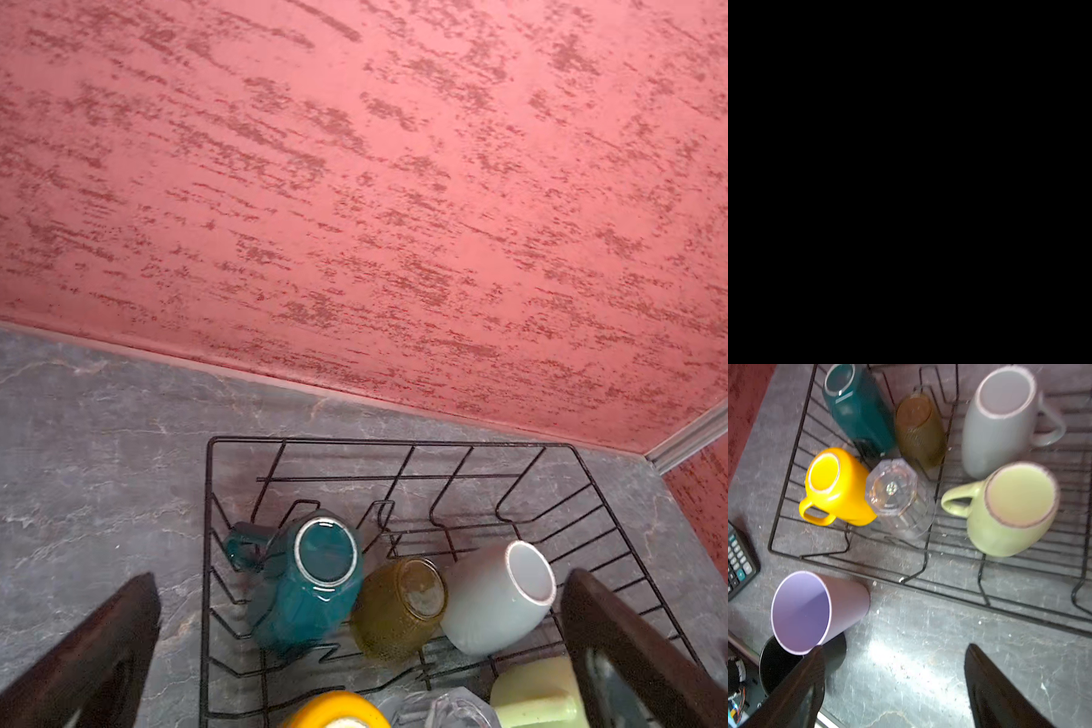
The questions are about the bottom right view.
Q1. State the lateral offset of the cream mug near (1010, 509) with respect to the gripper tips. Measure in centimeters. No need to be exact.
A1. right by 10

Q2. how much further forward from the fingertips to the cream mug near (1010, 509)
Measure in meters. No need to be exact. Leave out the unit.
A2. 0.11

